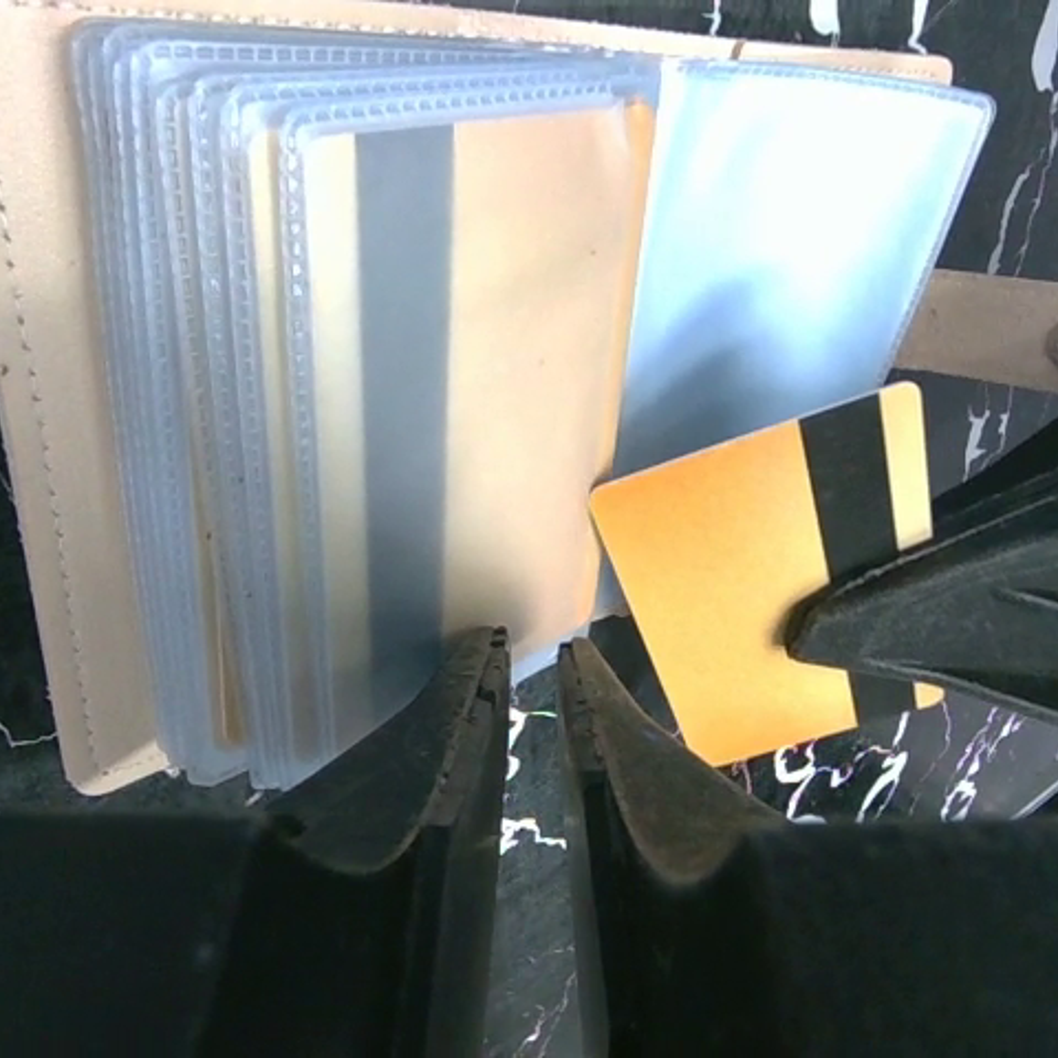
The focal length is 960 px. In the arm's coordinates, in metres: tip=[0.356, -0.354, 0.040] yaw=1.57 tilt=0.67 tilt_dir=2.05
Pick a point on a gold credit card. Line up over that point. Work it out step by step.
Gold credit card: pixel (763, 516)
Where the gripper would land: (509, 634)
Offset right in the picture ≈ 0.043 m
Offset up in the picture ≈ 0.013 m
Picture right, in the arm's axes = (cos(yaw), sin(yaw)) = (cos(1.57), sin(1.57)) = (0.001, 1.000)
Picture up, in the arm's axes = (-sin(yaw), cos(yaw)) = (-1.000, 0.001)
Move = offset right × picture right + offset up × picture up = 0.043 × (0.001, 1.000) + 0.013 × (-1.000, 0.001) = (-0.013, 0.043) m
Goal = tip + move = (0.356, -0.354) + (-0.013, 0.043) = (0.343, -0.311) m
Length of the move = √((-0.013)² + 0.043²) = 0.045 m
Lined up before the move (within 0.02 m)? 0.045 ≥ 0.02, so no
